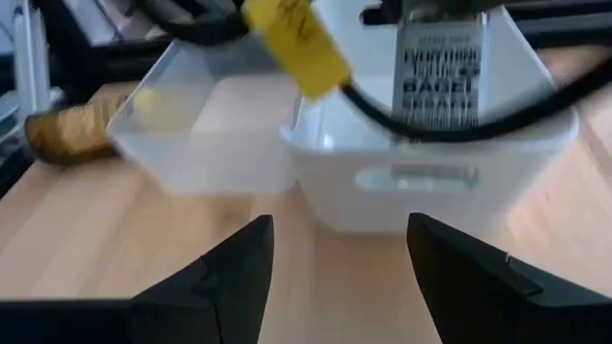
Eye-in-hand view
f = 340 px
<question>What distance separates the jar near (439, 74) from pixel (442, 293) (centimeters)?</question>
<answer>The distance is about 11.4 centimetres.</answer>
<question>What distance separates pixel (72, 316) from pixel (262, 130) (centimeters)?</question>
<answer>The distance is about 16.2 centimetres.</answer>
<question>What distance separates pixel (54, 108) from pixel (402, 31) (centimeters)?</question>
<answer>The distance is about 37.5 centimetres.</answer>
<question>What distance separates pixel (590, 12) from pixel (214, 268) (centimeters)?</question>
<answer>The distance is about 44.6 centimetres.</answer>
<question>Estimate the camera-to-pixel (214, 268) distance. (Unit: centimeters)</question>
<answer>It's about 6.9 centimetres away.</answer>
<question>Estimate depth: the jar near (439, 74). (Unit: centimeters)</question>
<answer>Close to 16.1 centimetres.</answer>
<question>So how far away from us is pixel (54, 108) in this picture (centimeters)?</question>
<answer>Approximately 36.0 centimetres.</answer>
